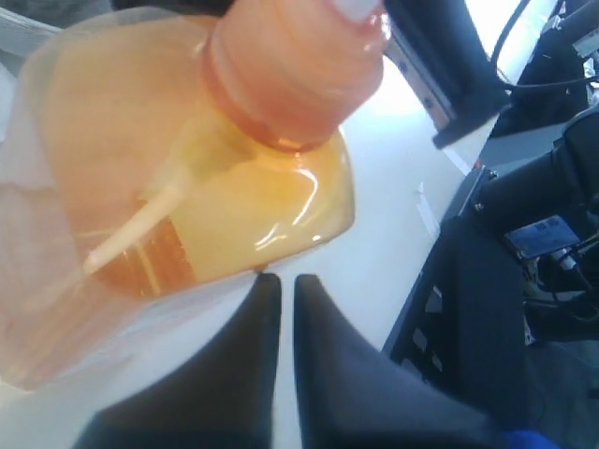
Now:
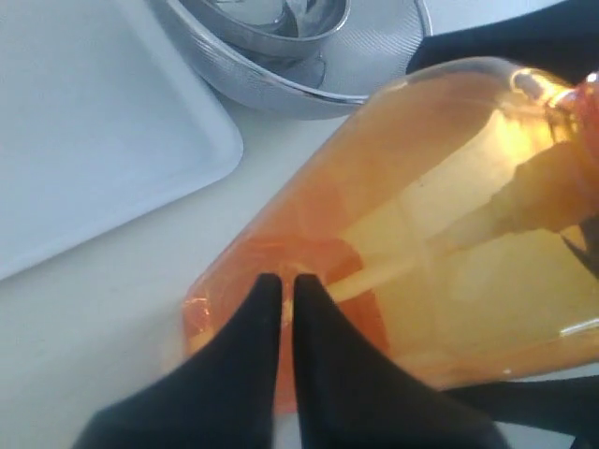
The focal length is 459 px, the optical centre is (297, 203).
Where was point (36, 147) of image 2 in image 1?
out of view
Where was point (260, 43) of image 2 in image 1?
out of view
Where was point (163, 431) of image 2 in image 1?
on the gripper
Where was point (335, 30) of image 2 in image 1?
out of view
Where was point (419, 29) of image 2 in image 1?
out of view
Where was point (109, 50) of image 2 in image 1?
out of view
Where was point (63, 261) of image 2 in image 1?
out of view
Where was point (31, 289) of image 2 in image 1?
out of view
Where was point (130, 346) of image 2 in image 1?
out of view
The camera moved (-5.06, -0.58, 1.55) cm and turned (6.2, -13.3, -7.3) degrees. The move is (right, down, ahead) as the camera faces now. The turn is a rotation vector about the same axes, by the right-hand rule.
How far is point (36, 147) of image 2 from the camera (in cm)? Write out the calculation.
In image 1: out of view, so can't triangulate
Depth by eye ≈ 26.7 cm
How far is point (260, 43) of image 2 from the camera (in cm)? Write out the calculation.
In image 1: out of view, so can't triangulate
Depth by eye ≈ 27.9 cm
